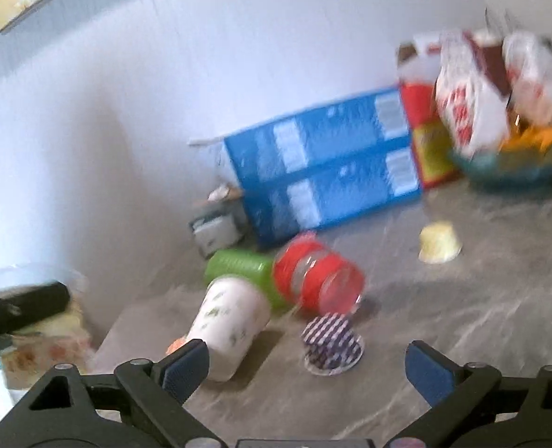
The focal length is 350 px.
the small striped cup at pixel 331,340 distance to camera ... 24cm
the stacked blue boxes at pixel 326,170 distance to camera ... 56cm
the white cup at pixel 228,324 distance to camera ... 28cm
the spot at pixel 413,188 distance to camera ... 58cm
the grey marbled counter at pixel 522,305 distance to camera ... 22cm
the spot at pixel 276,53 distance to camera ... 76cm
